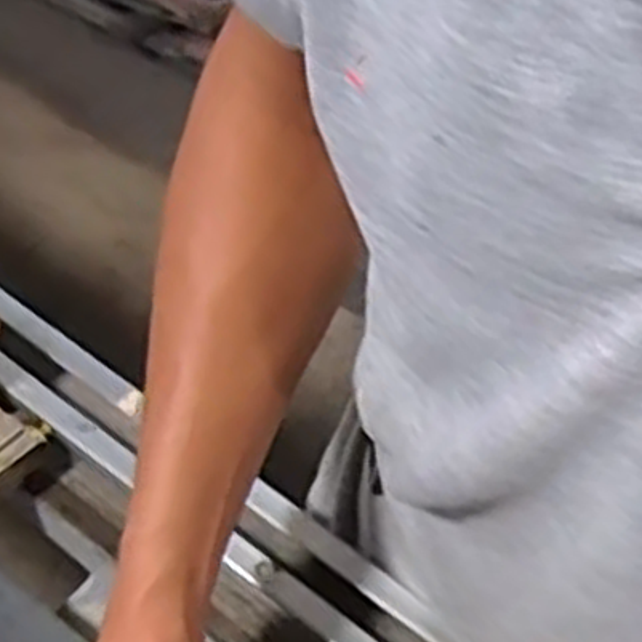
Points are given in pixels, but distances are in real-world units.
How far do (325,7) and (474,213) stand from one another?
80 mm

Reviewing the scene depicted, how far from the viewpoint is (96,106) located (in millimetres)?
2029

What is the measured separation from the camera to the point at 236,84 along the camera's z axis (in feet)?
1.51

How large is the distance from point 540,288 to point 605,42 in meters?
0.08

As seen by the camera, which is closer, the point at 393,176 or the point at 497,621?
the point at 393,176

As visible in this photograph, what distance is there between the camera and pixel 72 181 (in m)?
1.92

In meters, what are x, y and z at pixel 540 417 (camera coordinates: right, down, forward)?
(0.060, 0.027, 0.325)

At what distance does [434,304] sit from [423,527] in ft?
0.51

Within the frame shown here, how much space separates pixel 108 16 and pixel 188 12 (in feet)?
0.42

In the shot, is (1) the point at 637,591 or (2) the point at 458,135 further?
(1) the point at 637,591

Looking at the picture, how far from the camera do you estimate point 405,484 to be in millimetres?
415

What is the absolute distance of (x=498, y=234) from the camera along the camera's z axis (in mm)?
301

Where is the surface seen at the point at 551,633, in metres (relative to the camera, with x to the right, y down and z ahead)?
(0.078, 0.106, 0.396)

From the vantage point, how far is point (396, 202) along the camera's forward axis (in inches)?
13.30

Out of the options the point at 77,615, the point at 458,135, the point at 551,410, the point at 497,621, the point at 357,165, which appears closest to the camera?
the point at 458,135

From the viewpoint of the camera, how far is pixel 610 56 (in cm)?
24.2

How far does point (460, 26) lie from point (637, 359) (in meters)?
0.09

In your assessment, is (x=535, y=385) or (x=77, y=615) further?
(x=77, y=615)

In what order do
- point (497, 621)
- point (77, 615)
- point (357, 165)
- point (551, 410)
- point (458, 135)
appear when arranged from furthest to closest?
point (77, 615) > point (497, 621) > point (357, 165) > point (551, 410) > point (458, 135)

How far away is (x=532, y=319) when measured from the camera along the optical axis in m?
0.32

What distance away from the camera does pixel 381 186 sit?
342 mm

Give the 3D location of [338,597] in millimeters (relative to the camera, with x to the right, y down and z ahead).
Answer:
(9, 148, 611)
